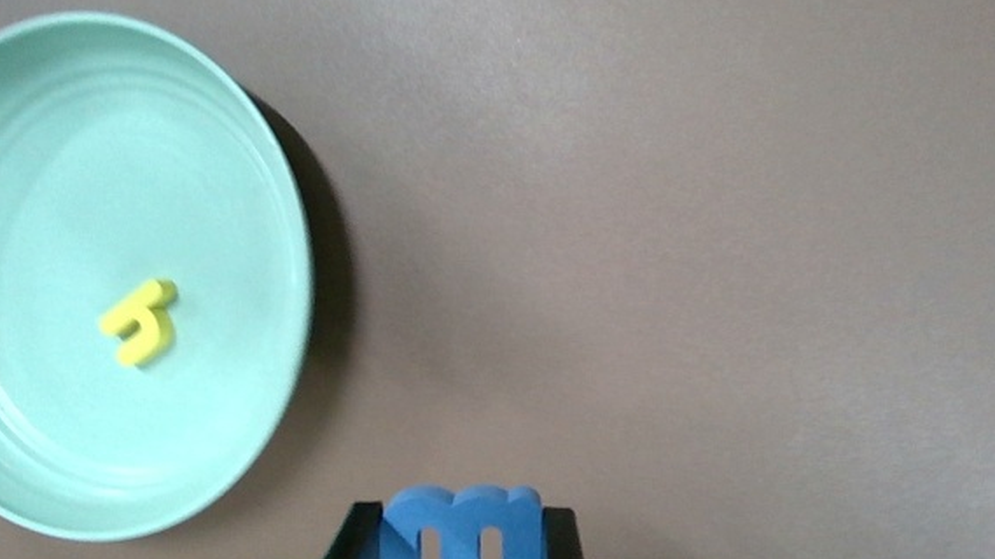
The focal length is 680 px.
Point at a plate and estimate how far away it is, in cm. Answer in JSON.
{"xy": [111, 165], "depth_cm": 27.8}
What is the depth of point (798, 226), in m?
0.227
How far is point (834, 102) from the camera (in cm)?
22.3
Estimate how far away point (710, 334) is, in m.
0.234
